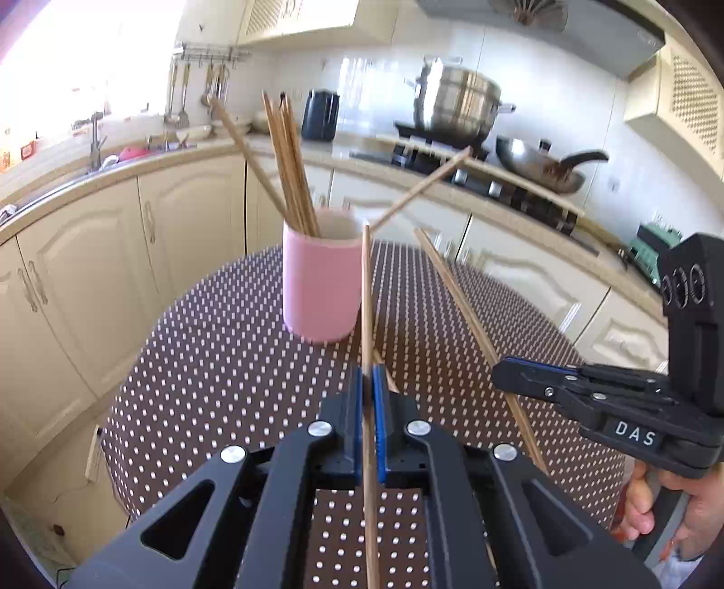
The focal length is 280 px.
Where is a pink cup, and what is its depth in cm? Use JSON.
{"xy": [320, 268], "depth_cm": 23.1}
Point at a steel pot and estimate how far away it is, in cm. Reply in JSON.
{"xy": [456, 101], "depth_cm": 64.1}
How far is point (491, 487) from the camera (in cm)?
6.1
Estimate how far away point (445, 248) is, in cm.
68.6
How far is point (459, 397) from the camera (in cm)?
24.8
